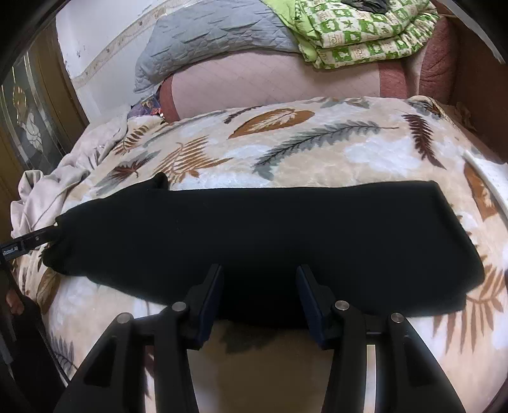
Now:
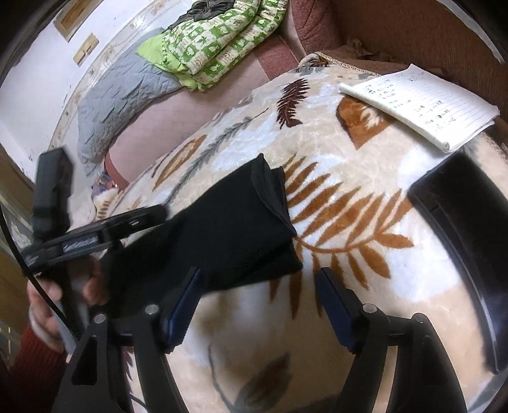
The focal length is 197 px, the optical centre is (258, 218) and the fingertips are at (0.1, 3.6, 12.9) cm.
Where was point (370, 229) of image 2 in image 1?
[490, 291]
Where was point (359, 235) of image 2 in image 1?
[485, 294]
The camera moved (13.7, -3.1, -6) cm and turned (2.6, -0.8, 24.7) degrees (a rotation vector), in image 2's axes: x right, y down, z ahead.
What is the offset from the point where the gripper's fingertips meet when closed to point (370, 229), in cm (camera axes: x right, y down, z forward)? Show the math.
Same point in image 1: (490, 291)
Lens distortion: too large to triangulate
Depth ≈ 11.9 cm
Right of the camera ≈ 7.7 cm
Down from the camera ≈ 0.7 cm
Offset = (right, down, depth) − fingertips = (7.7, 0.7, 11.9) − (0.1, 3.6, 12.9) = (7.6, -2.9, -1.0) cm
Between the fingers? no
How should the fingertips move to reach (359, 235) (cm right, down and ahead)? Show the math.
Same point in image 1: (485, 294)
Lens distortion: too large to triangulate
Depth ≈ 12.1 cm
Right of the camera ≈ 6.8 cm
Down from the camera ≈ 1.2 cm
Offset = (right, down, depth) − fingertips = (6.8, 1.2, 12.1) − (0.1, 3.6, 12.9) = (6.7, -2.4, -0.8) cm
Between the fingers? no
